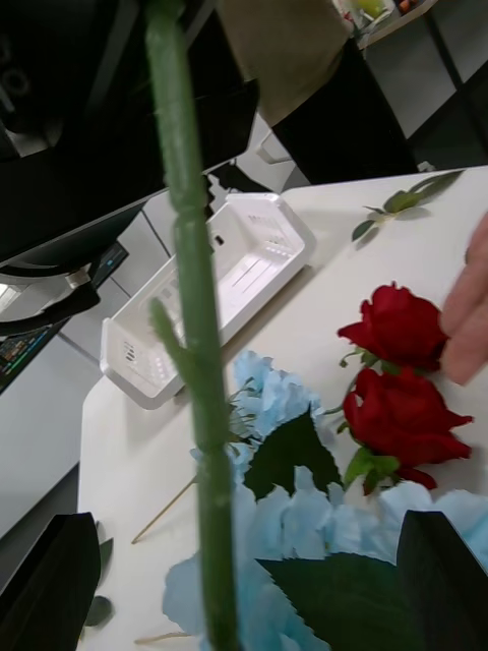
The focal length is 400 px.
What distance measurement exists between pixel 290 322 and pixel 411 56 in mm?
2571

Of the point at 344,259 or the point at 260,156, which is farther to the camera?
the point at 260,156

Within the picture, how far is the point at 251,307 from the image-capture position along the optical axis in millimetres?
590

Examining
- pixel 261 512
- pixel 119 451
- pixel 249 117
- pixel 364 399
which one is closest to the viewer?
pixel 249 117

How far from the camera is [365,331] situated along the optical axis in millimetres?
341

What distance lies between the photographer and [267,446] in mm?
248

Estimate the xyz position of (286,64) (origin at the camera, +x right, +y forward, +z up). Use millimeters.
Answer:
(137, 1153, 764)

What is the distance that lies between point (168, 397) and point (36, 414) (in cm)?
206.1

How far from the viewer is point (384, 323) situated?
1.077 feet

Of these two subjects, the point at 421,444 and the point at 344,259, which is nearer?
the point at 421,444

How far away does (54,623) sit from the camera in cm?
7.8

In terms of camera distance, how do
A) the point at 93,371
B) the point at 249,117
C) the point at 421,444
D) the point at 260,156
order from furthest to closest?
1. the point at 93,371
2. the point at 260,156
3. the point at 421,444
4. the point at 249,117

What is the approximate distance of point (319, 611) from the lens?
0.512 ft

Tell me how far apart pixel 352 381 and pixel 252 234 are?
47.4cm

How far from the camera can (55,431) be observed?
239.9 centimetres

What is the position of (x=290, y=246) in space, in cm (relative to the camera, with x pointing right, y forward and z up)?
(8.3, 64.7, 13.0)

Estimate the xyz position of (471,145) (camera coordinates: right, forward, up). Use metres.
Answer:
(1.185, 2.018, 0.924)

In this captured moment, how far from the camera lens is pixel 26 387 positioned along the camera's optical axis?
2.22 metres

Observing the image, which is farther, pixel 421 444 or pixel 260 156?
pixel 260 156

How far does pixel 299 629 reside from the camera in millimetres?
164

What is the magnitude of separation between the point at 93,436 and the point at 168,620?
0.47 m

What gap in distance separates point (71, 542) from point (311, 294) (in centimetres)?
50.4
